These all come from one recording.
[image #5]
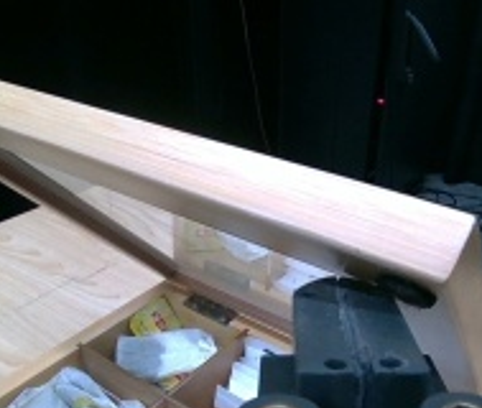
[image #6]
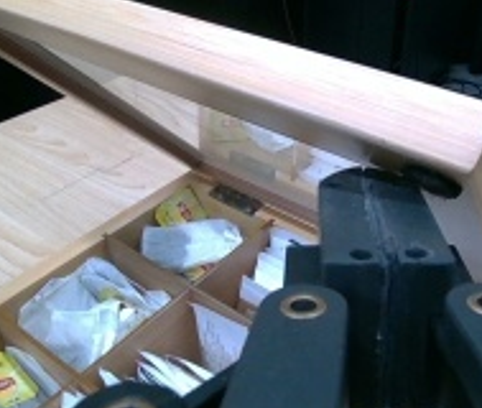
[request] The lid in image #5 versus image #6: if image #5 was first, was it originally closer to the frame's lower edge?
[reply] yes
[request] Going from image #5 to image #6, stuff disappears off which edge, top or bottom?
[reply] top
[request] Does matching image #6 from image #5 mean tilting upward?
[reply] no
